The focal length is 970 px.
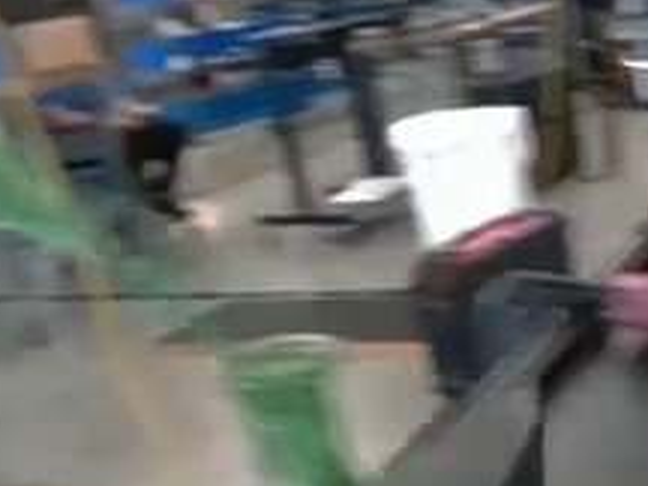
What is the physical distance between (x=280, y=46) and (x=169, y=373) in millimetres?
1605

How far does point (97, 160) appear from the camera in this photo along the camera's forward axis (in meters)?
4.119

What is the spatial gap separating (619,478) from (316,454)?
185 mm

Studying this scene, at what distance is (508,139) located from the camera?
3.103 m

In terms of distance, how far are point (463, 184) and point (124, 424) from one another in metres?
1.235

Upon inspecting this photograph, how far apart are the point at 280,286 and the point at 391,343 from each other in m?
0.959

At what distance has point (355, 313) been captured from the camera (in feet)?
10.817

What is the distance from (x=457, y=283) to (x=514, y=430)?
2.268 meters

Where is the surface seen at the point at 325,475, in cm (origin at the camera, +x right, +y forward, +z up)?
(0.1, 30.2, -7.0)

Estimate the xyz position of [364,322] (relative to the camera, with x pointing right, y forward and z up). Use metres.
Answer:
(0.139, 3.182, -0.255)

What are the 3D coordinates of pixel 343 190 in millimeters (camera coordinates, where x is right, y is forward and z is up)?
(108, 4670, 246)

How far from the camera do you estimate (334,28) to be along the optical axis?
164.85 inches

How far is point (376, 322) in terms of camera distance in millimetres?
3150

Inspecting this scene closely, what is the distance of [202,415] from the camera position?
292.2 centimetres

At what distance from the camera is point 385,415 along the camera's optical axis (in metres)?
2.507

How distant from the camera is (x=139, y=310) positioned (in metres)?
4.091

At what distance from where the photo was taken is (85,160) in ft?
13.537
